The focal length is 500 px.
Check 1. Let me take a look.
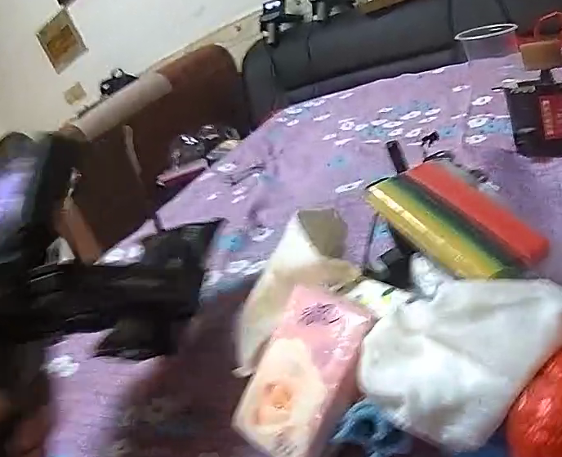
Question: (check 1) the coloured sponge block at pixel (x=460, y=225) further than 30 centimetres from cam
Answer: no

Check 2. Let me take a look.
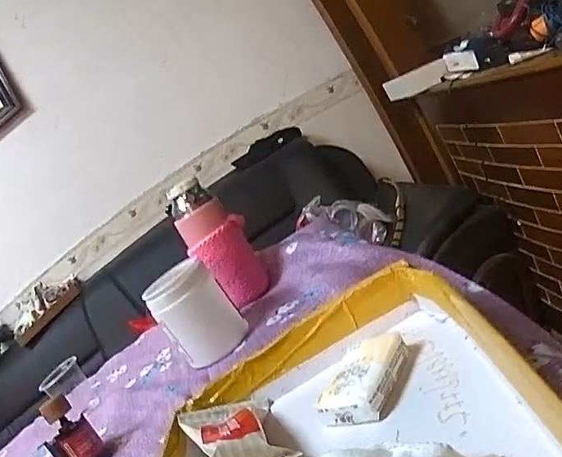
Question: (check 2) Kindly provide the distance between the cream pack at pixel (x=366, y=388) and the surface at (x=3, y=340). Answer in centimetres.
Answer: 187.7 centimetres

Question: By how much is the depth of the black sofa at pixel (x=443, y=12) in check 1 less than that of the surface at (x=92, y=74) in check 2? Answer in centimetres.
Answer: 38.9 centimetres

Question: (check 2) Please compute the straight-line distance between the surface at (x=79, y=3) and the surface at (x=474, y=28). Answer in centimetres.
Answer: 145.5 centimetres

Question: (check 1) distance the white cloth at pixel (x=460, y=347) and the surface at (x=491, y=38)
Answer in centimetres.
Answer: 50.1 centimetres

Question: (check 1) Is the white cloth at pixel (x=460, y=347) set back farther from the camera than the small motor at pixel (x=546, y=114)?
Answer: no

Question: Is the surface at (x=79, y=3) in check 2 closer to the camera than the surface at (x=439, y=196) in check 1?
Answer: no

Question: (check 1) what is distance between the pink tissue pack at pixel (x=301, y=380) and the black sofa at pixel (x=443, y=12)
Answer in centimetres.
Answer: 151.6 centimetres

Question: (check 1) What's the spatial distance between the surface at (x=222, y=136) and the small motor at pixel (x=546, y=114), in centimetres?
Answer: 159.1 centimetres

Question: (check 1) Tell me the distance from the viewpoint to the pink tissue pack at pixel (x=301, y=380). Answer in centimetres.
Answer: 20.7 centimetres

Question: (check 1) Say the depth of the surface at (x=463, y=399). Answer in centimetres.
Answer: 14.9 centimetres

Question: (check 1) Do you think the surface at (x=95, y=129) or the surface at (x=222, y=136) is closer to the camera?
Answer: the surface at (x=95, y=129)

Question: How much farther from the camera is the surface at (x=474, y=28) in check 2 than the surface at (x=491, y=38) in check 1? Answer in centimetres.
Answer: 77.0 centimetres

